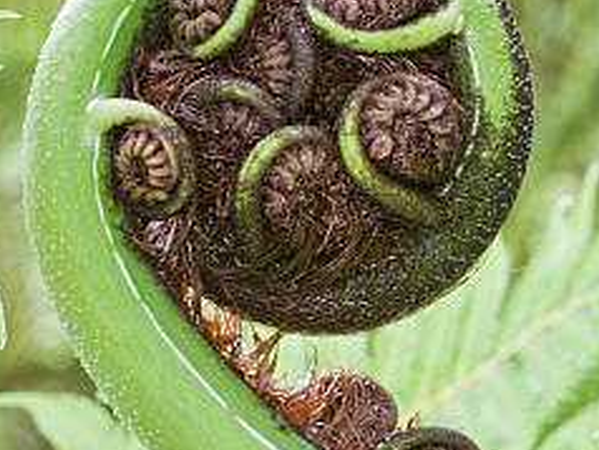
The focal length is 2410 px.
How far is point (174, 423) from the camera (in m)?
0.39
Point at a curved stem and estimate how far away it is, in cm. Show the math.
Pixel: (391, 36)
Edge pixels: (310, 21), (459, 28)
Apparent size = √((459 − 310)² + (28 − 21)²) = 149 px
Real size ≈ 2.5 cm
Depth = focal length × real size ÷ apparent size = 2410 × 2.5 ÷ 149 = 40.4 cm
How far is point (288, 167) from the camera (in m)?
0.40
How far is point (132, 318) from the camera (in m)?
0.39
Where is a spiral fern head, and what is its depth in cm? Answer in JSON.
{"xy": [298, 99], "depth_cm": 40.8}
